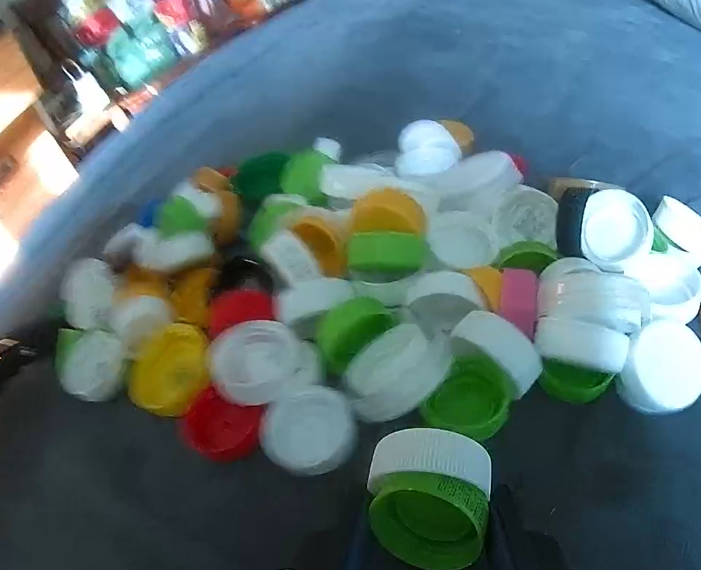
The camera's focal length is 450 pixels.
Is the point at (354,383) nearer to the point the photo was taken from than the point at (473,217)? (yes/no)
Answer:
Yes.
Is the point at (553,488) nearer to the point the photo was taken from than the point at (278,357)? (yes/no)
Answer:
Yes.
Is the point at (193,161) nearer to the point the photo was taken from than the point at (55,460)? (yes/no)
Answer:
No.
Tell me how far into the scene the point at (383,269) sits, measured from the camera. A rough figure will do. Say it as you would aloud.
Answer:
Sixteen centimetres.
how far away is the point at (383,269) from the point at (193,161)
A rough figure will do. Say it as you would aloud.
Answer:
Twenty-five centimetres.
